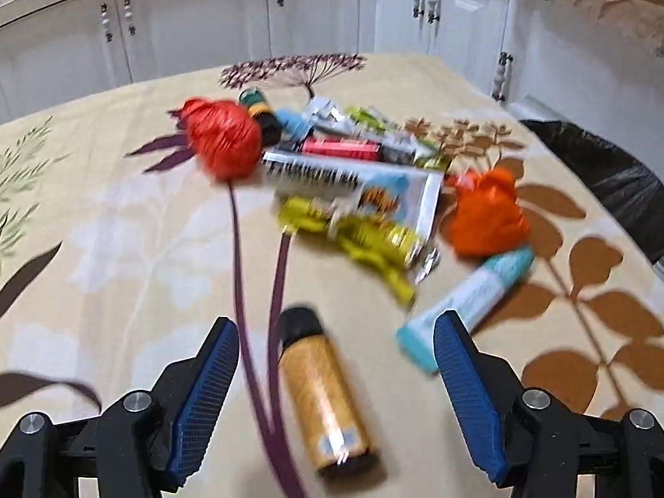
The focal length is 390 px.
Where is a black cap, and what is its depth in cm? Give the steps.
Location: (296, 323)
Endpoints: (278, 330), (317, 316)
Size in pixels = sqrt((317 - 278)**2 + (330 - 316)**2) = 41 px
Real size ~ 1.7 cm
Distance = focal length * real size / size in pixels = 390 * 1.7 / 41 = 16.2 cm
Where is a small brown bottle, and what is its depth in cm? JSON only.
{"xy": [335, 434], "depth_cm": 11.6}
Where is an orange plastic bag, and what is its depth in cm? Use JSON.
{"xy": [486, 223], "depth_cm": 18.2}
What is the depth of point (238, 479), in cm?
11.9
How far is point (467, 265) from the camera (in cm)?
19.8
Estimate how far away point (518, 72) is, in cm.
67.0
